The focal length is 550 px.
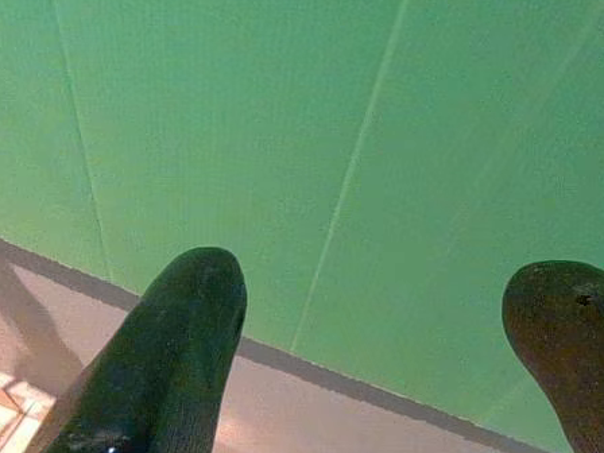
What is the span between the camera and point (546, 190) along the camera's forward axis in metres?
0.164

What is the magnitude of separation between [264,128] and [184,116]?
0.032 m

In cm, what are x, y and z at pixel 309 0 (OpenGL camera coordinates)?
(0.2, 6.2, -15.2)

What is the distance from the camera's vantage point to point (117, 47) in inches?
7.42

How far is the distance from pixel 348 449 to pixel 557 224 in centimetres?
30.1

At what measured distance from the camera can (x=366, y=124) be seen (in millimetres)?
173

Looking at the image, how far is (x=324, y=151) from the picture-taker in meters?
0.186

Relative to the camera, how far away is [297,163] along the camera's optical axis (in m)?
0.195

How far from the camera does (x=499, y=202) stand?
17.4 cm

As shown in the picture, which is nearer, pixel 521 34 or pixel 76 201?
pixel 521 34

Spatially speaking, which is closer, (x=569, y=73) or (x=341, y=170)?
(x=569, y=73)

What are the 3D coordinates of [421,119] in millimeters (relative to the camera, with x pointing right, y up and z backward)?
(36, 33, -164)

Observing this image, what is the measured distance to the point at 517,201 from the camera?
0.171 m

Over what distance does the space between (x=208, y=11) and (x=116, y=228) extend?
0.444ft

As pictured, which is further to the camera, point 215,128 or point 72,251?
point 72,251

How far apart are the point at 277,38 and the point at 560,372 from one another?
0.124 meters

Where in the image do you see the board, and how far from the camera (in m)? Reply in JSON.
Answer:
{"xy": [352, 113], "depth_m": 0.172}

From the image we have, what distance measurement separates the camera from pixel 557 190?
0.535ft
